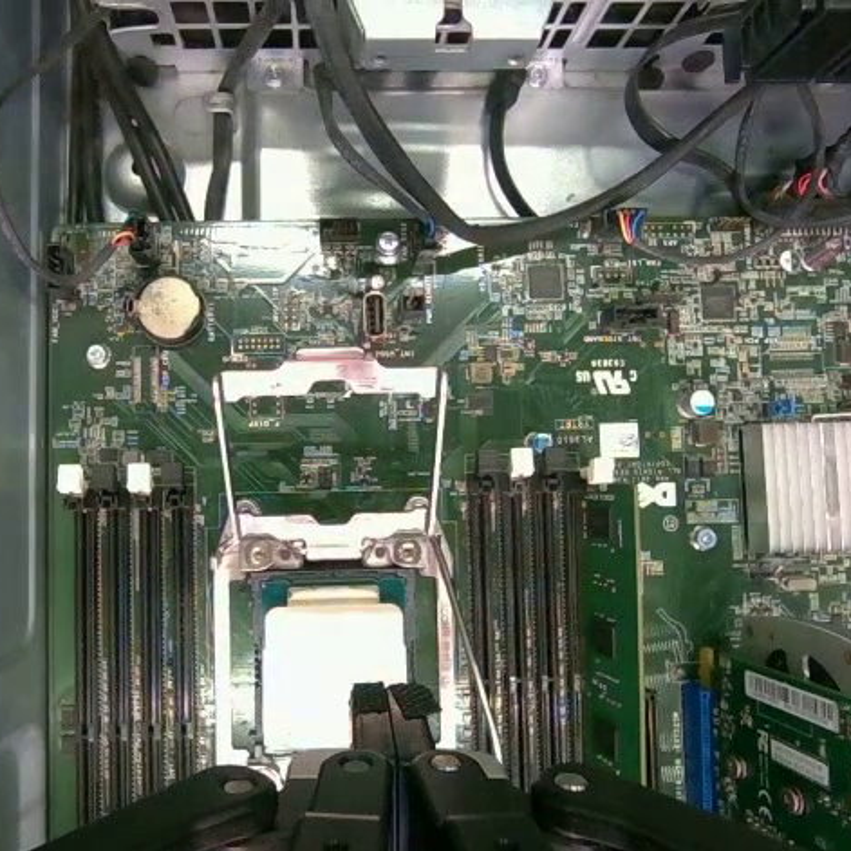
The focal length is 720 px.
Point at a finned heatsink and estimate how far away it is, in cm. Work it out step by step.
Pixel: (828, 479)
Endpoints: (825, 421), (834, 552)
Size in the image = sqrt((834 - 825)^2 + (552 - 421)^2) = 131 px
True size: about 4.2 cm
Distance = focal length * true size / size in the image = 720 * 4.2 / 131 = 23.1 cm
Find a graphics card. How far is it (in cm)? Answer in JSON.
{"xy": [819, 757], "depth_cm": 17.4}
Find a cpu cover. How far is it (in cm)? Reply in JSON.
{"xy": [333, 541], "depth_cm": 22.5}
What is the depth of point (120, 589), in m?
0.223
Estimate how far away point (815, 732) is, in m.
0.176
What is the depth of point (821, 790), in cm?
17.3
